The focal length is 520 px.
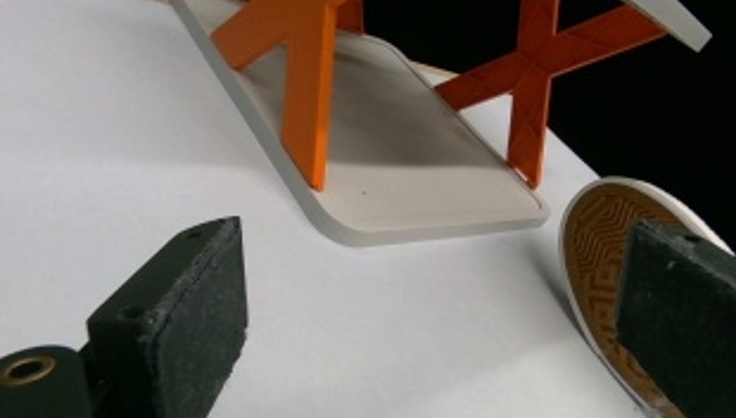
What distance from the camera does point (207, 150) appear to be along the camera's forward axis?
270 millimetres

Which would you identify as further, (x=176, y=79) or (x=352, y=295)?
(x=176, y=79)

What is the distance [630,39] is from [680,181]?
104.1cm

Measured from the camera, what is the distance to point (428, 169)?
0.36m

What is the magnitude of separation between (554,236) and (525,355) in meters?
0.16

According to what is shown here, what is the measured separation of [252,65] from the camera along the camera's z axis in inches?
13.56

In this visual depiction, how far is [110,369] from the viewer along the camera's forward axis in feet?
0.21

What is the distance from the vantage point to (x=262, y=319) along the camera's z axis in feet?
0.67

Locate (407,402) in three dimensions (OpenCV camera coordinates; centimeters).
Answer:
(1.6, 7.9, 20.9)

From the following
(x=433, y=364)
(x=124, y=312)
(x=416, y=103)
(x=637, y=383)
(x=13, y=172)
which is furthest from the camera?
(x=416, y=103)

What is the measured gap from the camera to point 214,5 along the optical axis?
39.0cm

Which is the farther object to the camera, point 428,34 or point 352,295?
point 428,34

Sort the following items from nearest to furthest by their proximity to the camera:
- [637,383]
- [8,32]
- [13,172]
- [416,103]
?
[13,172] → [8,32] → [637,383] → [416,103]

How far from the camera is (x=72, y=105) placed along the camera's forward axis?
0.801 ft

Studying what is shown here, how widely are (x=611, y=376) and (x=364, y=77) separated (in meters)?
0.29

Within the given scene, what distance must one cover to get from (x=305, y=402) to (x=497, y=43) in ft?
5.07

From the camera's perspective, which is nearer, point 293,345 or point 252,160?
point 293,345

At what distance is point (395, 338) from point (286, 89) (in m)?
0.14

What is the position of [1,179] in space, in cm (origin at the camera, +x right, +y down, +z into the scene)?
(-13.5, -1.1, 19.4)

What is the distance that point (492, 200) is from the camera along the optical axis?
1.244 ft

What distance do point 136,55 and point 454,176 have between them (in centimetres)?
22.1

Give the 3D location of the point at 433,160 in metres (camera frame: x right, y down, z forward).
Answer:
(0.048, -0.036, 0.380)

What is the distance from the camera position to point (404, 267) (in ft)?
0.91
